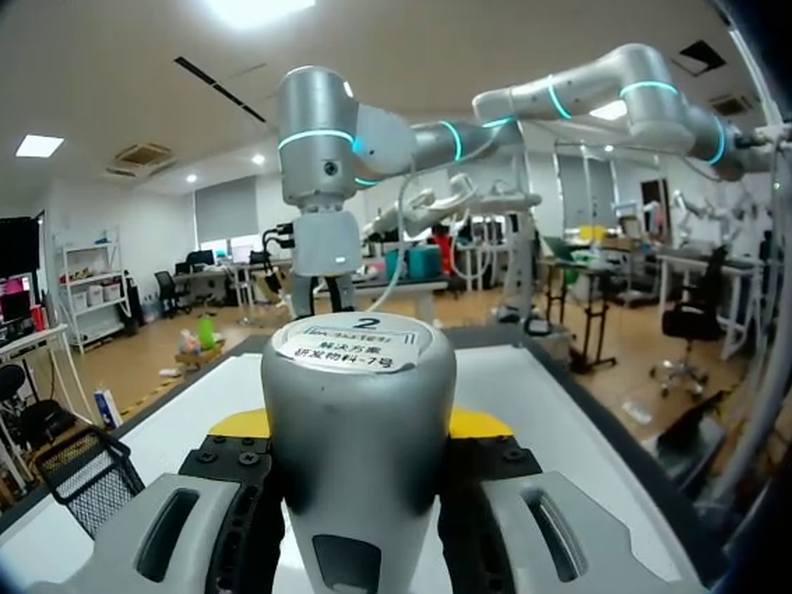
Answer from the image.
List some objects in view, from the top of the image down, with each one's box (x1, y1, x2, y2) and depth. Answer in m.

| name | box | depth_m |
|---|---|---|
| teal storage box | [408, 246, 441, 280] | 1.513 |
| black monitor | [186, 250, 215, 266] | 5.117 |
| white desk | [173, 266, 232, 302] | 4.845 |
| black office chair | [155, 271, 191, 319] | 4.736 |

